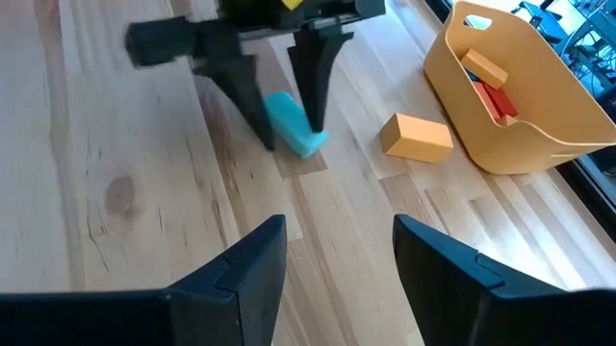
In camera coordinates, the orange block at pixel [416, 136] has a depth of 0.28 metres.
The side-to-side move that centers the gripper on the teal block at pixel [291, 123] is 0.03 metres left.
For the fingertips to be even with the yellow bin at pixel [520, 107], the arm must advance 0.31 metres.
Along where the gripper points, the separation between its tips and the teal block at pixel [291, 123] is 0.16 metres.
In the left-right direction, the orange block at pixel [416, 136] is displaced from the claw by 0.08 metres right.
